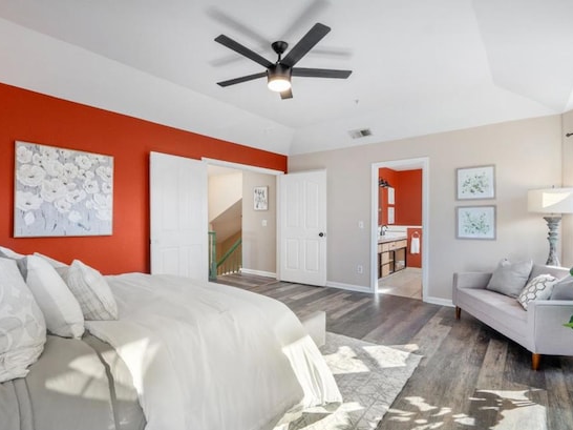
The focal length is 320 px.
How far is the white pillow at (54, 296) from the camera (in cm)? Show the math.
Edges: (35, 255), (73, 338)
True span ≈ 41.7 cm
Span in pixels = √((73 − 35)² + (338 − 255)²) = 91 px
Depth = focal length × true span / span in pixels = 320 × 41.7 / 91 = 146.6 cm
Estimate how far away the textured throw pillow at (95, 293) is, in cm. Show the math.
Edges: (75, 259), (106, 320)
True span ≈ 35.4 cm
Span in pixels = √((106 − 75)² + (320 − 259)²) = 68 px
Depth = focal length × true span / span in pixels = 320 × 35.4 / 68 = 166.6 cm
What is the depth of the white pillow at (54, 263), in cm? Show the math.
Edges: (34, 252), (66, 279)
True span ≈ 25.2 cm
Span in pixels = √((66 − 34)² + (279 − 252)²) = 42 px
Depth = focal length × true span / span in pixels = 320 × 25.2 / 42 = 192.0 cm
